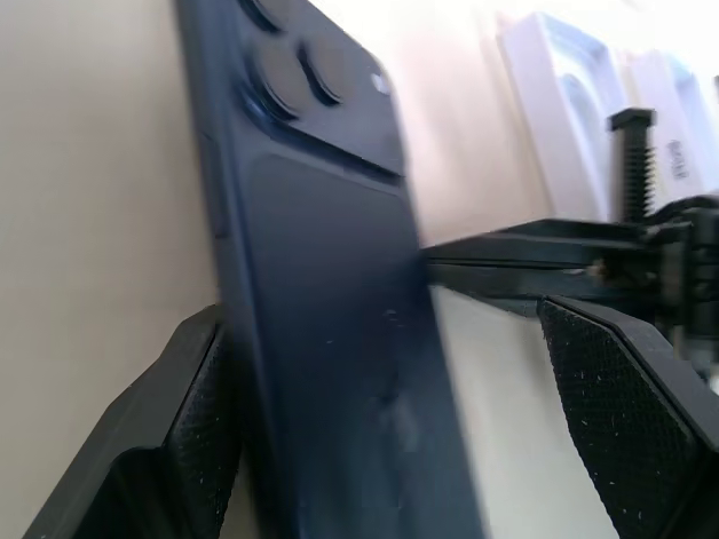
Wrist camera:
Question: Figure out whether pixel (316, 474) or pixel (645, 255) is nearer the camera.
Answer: Pixel (316, 474) is nearer the lens.

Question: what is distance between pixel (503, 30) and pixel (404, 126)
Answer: My estimate is 4.4in.

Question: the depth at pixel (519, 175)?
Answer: I'd estimate 8.1in.

